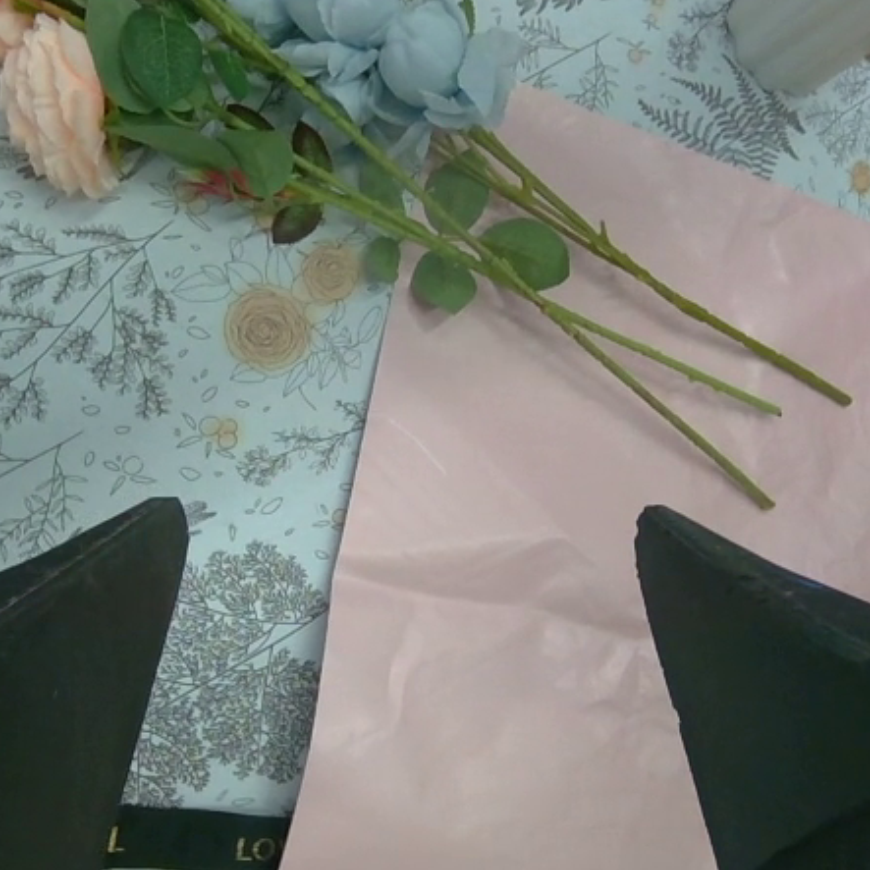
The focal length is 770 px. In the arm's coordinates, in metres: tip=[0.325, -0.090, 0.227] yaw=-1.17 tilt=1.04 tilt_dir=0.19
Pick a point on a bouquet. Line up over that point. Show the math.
Bouquet: at (315, 83)
Where the gripper would land: (255, 521)
Gap right in the picture ≈ 0.013 m
Gap up in the picture ≈ 0.189 m
Picture right, in the arm's axes = (cos(yaw), sin(yaw)) = (cos(-1.17), sin(-1.17)) = (0.390, -0.921)
Picture up, in the arm's axes = (-sin(yaw), cos(yaw)) = (0.921, 0.390)
Move = gap right × picture right + gap up × picture up = 0.013 × (0.390, -0.921) + 0.189 × (0.921, 0.390) = (0.179, 0.062) m
Target = tip + move = (0.325, -0.090) + (0.179, 0.062) = (0.504, -0.028) m
Distance to move = √(0.179² + 0.062²) = 0.189 m
Already lined up (within 0.02 m)? 0.189 ≥ 0.02, so no
